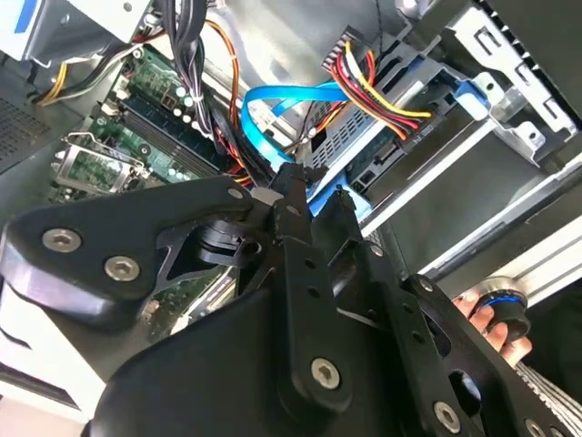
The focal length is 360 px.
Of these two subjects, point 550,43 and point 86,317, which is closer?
point 86,317

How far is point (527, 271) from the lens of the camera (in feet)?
1.413

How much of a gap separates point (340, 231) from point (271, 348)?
0.071 meters

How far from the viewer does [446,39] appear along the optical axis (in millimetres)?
173

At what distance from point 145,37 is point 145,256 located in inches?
9.77

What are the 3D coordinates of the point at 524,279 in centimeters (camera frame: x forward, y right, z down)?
(43.7, 28.7, 7.6)

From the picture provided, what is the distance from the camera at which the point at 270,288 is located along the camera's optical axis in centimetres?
8.7

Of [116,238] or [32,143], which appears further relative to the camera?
[32,143]

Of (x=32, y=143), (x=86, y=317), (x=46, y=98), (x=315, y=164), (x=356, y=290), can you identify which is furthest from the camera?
(x=46, y=98)

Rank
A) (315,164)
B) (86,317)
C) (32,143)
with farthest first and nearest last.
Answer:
(32,143) > (315,164) > (86,317)

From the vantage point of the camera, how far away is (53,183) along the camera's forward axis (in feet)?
1.184

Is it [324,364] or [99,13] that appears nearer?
[324,364]

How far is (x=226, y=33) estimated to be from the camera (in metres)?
0.293

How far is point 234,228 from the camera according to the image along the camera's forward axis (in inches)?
4.30

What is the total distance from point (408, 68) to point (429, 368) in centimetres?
17.4

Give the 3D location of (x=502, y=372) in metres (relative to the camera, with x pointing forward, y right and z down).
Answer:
(0.090, 0.054, 0.039)

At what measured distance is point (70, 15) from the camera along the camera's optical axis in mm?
172

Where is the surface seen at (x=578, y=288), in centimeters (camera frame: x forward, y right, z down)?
(64.0, 52.0, 12.8)

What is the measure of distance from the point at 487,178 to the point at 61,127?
33.3cm

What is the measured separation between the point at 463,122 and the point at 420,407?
0.152m

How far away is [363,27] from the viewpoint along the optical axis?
29.0 cm

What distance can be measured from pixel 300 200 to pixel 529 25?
11.0 centimetres

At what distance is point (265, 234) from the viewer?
0.112m
